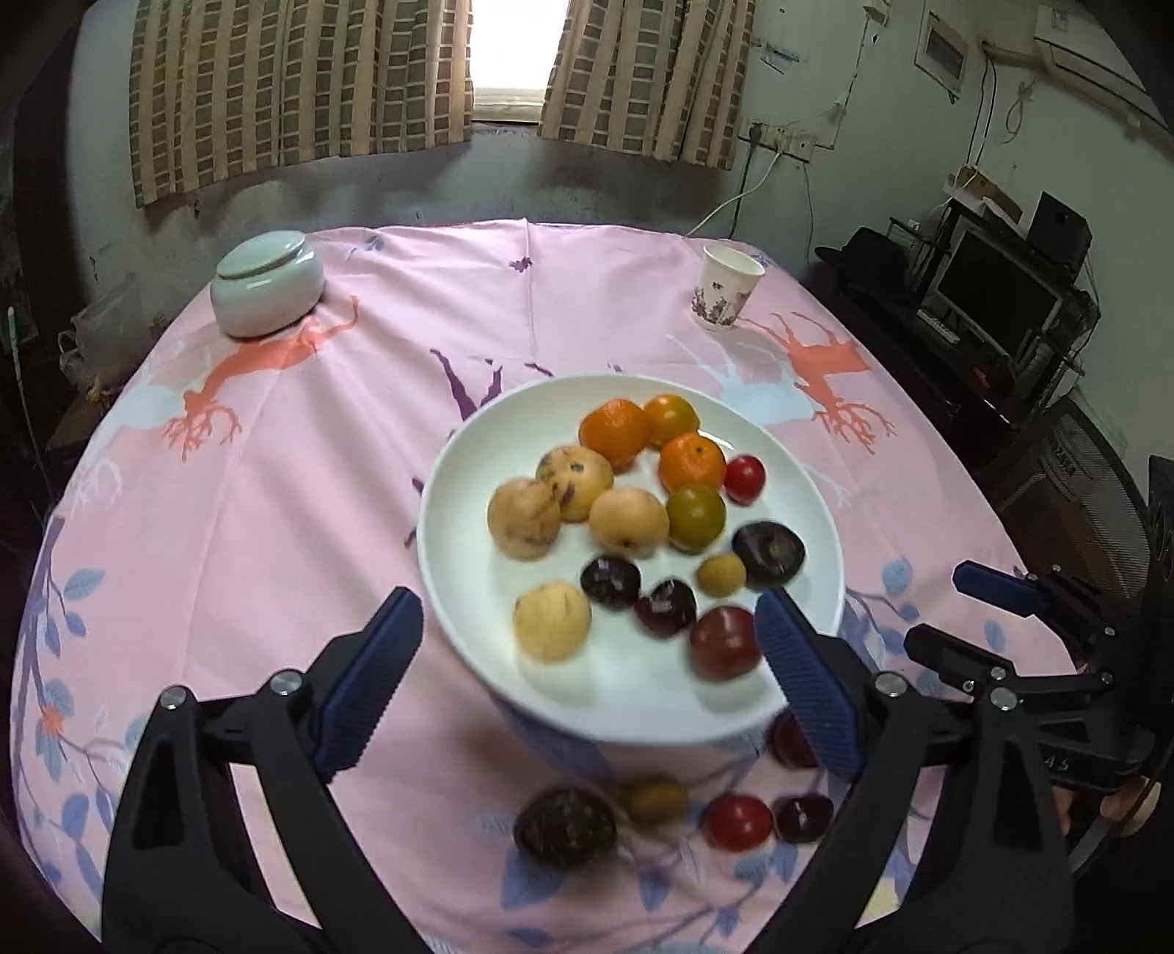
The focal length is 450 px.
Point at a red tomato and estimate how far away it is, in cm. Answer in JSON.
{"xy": [745, 479], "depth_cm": 28.9}
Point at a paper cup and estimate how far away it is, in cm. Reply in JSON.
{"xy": [727, 287], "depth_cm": 43.4}
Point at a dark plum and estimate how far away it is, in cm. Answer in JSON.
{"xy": [804, 817], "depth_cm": 14.8}
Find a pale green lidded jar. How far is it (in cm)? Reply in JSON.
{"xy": [266, 283], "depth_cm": 33.9}
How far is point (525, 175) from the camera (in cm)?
92.7
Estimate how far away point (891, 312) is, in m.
0.925
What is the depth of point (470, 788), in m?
0.167
